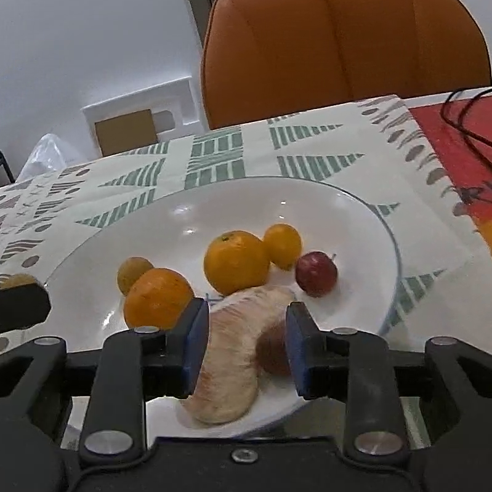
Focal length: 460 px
<question>If the wrist camera were rolled a half turn about its viewing axis before the shot, which side of the small orange at (236, 262) would the red fruit at (315, 270) appear on, right or left?</question>
<answer>left</answer>
<question>If the centre marker had to be moved to sit on the white plate at (171, 231), should the marker go left or right?</question>
<answer>left</answer>
<question>Which edge of the photo, right or left, is the white plate at (171, 231) farther from?</question>
<answer>right</answer>
<question>Pushing the red fruit at (315, 270) in a straight line until it touches the small orange at (236, 262): which way does the red fruit at (315, 270) travel in the camera's view, right or left?</question>
<answer>left</answer>
<question>A caption banner slides in from one edge of the photo. From which edge, bottom or top, must it come to cover the peeled pale segment at (226, 390) before the red fruit at (315, 270)?</question>
<answer>bottom</answer>
